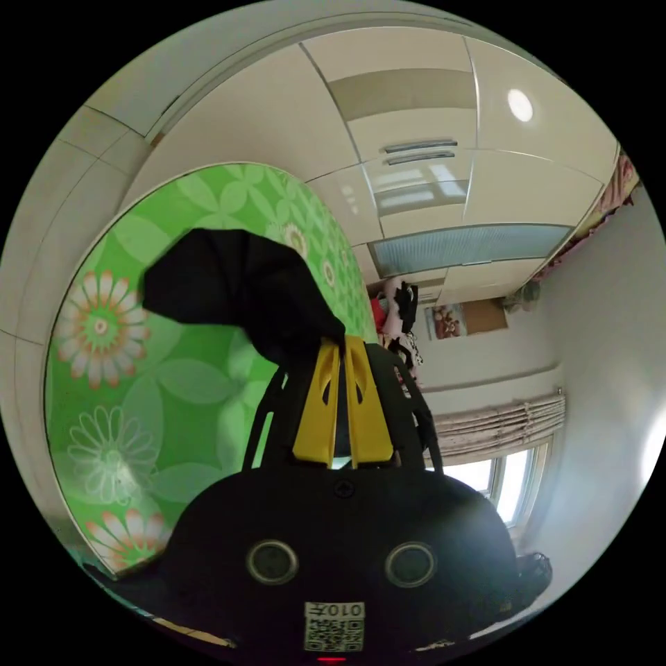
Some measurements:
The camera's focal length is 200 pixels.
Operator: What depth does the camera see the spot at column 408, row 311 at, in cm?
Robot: 151.4cm
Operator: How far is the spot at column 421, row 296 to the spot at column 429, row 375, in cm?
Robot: 119.3cm
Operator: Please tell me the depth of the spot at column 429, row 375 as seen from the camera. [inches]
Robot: 100.3in
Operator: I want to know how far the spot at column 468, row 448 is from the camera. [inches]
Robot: 77.4in
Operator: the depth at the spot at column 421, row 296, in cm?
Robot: 199.3cm
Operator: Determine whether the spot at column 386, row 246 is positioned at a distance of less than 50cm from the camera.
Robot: no
